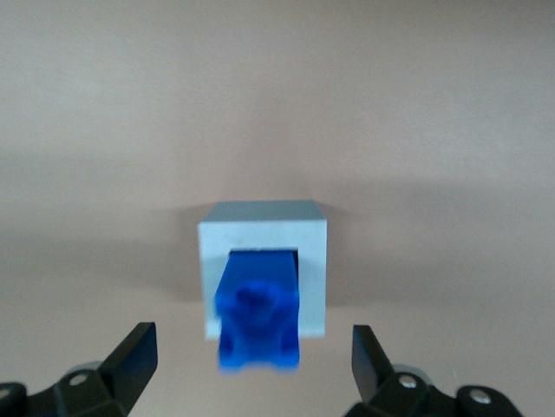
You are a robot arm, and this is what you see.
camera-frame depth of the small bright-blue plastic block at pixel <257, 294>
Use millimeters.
around 186 mm

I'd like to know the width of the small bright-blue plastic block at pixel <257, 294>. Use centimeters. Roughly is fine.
around 4 cm

